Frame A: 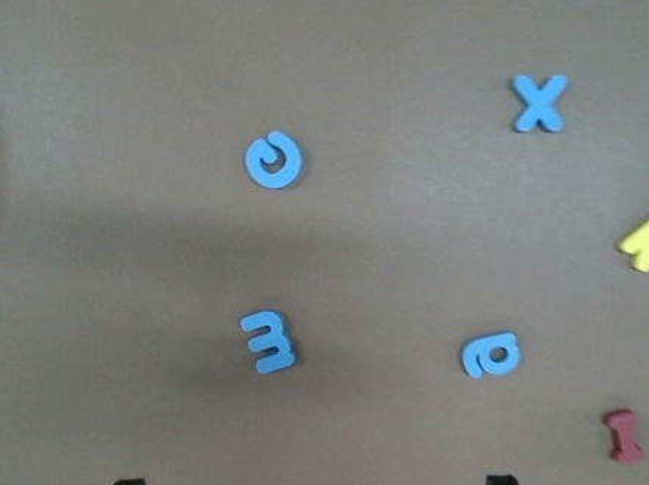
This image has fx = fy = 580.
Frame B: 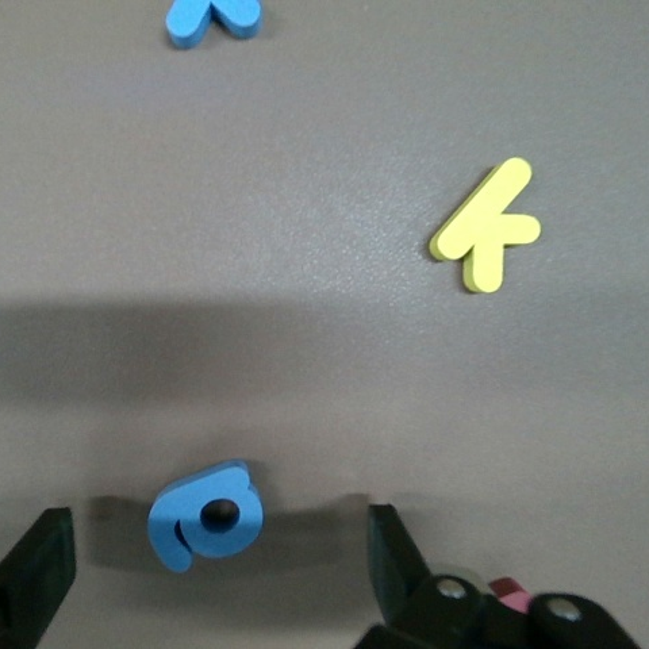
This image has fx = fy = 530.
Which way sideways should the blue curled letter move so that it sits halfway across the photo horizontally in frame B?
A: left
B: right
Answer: B
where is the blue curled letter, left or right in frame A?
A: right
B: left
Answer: A
